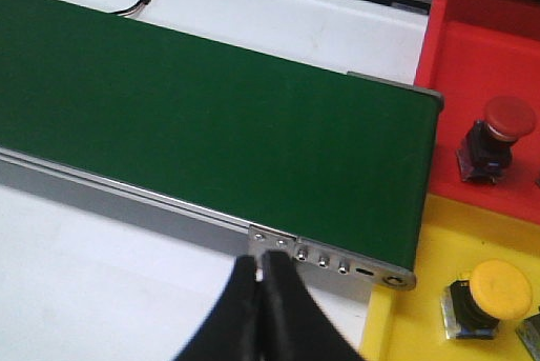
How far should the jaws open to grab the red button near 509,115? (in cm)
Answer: 3.4 centimetres.
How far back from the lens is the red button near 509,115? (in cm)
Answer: 38.3 centimetres.
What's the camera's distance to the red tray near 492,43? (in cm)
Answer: 52.8 centimetres.
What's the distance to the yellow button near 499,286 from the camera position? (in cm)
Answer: 31.6 centimetres.
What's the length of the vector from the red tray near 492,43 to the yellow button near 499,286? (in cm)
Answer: 29.9 centimetres.
